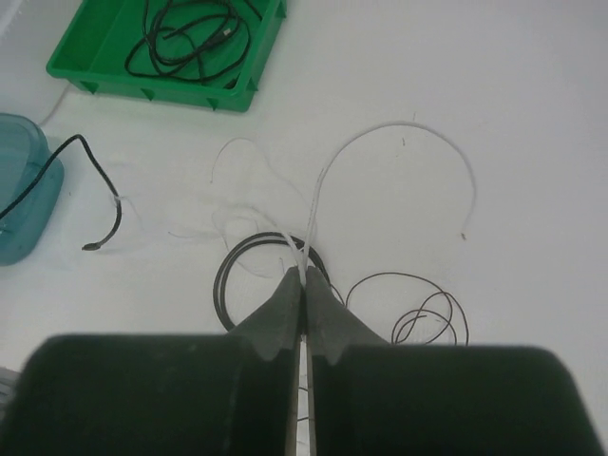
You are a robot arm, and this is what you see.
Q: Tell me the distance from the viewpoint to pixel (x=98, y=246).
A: Approx. 0.554 m
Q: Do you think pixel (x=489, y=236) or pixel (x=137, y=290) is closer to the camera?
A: Pixel (x=489, y=236)
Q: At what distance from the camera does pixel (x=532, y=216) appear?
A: Approx. 0.446 m
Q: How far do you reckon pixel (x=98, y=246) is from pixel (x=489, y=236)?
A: Approx. 0.547 m
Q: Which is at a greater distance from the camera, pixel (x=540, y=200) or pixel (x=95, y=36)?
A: Pixel (x=95, y=36)
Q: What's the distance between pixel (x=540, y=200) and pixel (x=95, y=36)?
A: Approx. 0.785 m
